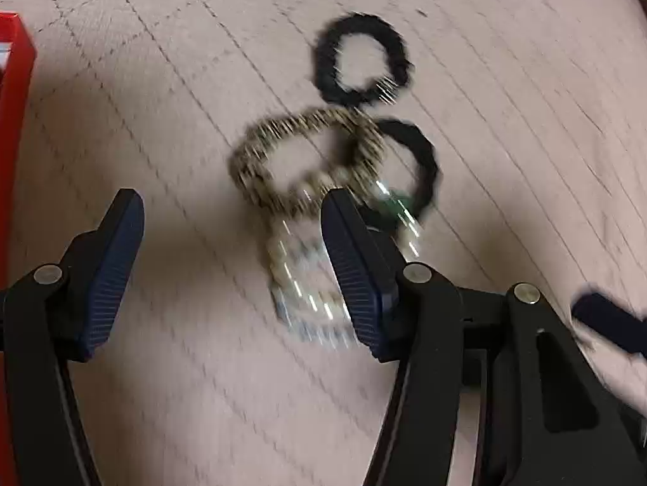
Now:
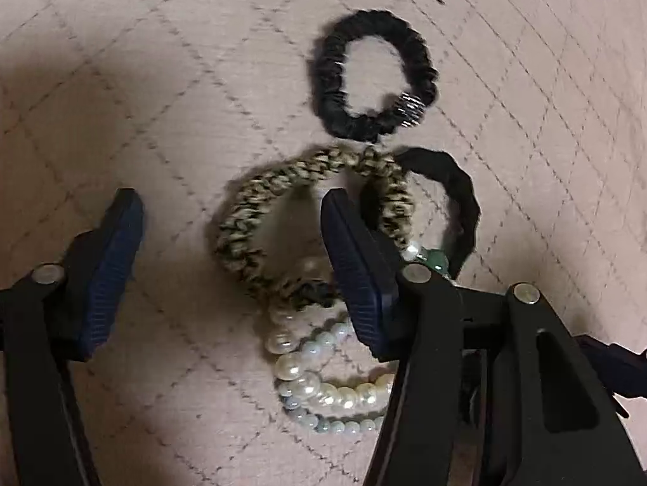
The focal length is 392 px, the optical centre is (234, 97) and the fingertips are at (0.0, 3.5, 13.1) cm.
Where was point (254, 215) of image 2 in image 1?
[264, 149]
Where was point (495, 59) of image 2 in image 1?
[466, 63]
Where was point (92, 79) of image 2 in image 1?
[149, 42]
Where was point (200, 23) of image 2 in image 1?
[233, 11]
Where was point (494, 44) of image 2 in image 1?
[467, 52]
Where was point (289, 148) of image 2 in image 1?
[293, 106]
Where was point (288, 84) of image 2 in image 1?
[296, 61]
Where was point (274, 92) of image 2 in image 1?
[285, 66]
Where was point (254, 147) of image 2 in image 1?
[267, 102]
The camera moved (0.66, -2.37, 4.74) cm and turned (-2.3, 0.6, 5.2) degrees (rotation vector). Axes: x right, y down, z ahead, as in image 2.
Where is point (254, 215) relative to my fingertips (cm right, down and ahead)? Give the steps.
Match in image 1: (264, 149)
Lens distortion: small
Without the rotation = (264, 149) rotated by (2.3, -0.6, -5.2) degrees = (264, 130)
Shift in y = 130 - 215 = -85 px
Pixels from centre = 130 - 97 = 33 px
Depth = (focal length × move down - pixels from centre × move ahead) / shift = (392 × (-2.37) - 33 × 4.74) / (-85) = (-929.04 - 156.42) / (-85) = -1085.46 / (-85) = 12.8 cm
Right of the camera = (x - centre x) × depth / focal length = (254 - 234) × 12.8 / 392 = 0.7 cm
Down from the camera = (y - centre y) × depth / focal length = (215 - 97) × 12.8 / 392 = 3.9 cm
From the fingertips = (right, down, depth) - fingertips = (0.7, 3.9, 12.8) - (0.0, 3.5, 13.1) = (0.7, 0.4, -0.3) cm
Would the fingertips close on that exact spot? yes
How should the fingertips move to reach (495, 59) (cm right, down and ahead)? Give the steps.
Match in image 1: (466, 63)
Lens distortion: too large to triangulate
Estimated depth ≈ 16.7 cm
Right of the camera ≈ 13.3 cm
Down from the camera ≈ -2.0 cm
From the fingertips = (right, down, depth) - fingertips = (13.3, -2.0, 16.7) - (0.0, 3.5, 13.1) = (13.3, -5.5, 3.6) cm
Would the fingertips close on that exact spot? no
